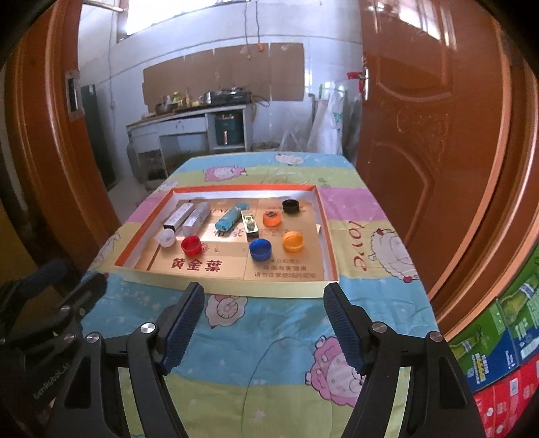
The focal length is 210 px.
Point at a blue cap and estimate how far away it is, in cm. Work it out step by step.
Location: (260, 249)
Opposite edges: (249, 250), (272, 250)
Apparent size = 272 - 249 = 23 px
True size ≈ 3.1 cm
Distance = focal length * true size / apparent size = 210 * 3.1 / 23 = 28.3 cm
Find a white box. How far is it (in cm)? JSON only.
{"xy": [178, 215], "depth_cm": 35.1}
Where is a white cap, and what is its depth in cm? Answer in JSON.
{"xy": [165, 238], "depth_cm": 30.1}
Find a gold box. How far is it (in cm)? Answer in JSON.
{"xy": [249, 225], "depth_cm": 30.7}
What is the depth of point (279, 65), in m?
1.558
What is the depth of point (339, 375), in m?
0.155
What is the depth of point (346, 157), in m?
1.504
